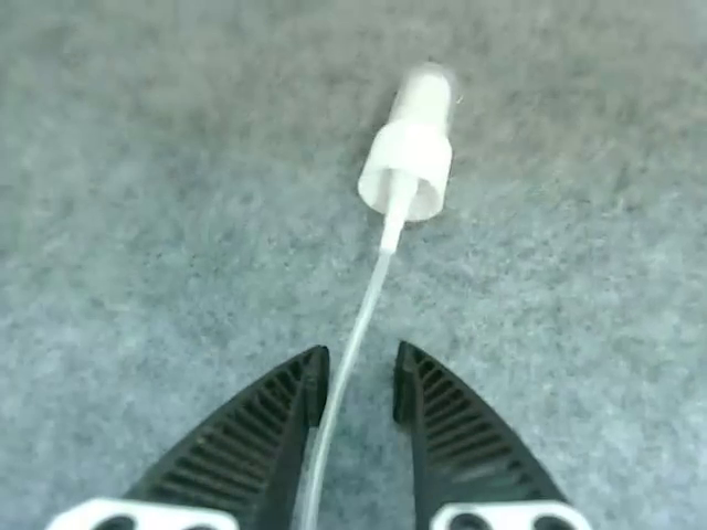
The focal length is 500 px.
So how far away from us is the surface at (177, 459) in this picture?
Approx. 8.7 cm.
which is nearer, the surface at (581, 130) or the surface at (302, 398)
The surface at (302, 398).
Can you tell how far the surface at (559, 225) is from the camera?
Approx. 15.1 cm.
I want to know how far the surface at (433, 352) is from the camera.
Approx. 14.4 cm.
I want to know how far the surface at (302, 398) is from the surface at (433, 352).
Approx. 4.8 cm.
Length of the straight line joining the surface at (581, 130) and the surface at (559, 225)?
Approx. 3.4 cm.
